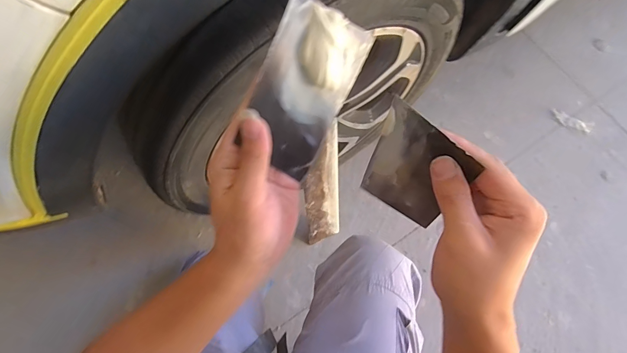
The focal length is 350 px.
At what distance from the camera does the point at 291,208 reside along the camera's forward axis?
296 millimetres

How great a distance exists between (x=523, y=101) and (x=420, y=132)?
3.598 ft

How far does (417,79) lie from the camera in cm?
74.1

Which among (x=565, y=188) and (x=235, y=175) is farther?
(x=565, y=188)

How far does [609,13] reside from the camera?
1382mm

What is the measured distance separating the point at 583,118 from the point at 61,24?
134.0 cm

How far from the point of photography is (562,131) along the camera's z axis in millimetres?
1111

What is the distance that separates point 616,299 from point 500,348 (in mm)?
958

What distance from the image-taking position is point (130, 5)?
0.783ft

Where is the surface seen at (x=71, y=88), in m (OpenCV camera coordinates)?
(-0.194, -0.070, 0.269)

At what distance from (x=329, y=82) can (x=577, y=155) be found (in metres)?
1.134

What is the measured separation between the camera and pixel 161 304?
311mm

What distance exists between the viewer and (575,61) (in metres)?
1.200

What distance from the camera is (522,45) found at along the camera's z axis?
121.0 cm

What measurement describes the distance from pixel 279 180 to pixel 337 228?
0.643 m

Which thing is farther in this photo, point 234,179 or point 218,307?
point 218,307

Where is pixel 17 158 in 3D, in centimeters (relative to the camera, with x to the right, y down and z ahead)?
(-27.4, -1.6, 30.7)

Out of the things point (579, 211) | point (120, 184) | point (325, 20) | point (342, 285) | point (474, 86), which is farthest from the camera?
point (474, 86)

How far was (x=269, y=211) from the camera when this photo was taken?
253mm

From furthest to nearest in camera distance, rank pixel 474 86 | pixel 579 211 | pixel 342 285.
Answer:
1. pixel 474 86
2. pixel 579 211
3. pixel 342 285

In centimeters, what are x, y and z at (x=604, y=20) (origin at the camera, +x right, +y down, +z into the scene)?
(108.5, -58.0, 137.4)

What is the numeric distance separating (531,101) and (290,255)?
0.911m

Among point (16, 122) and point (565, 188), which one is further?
point (565, 188)
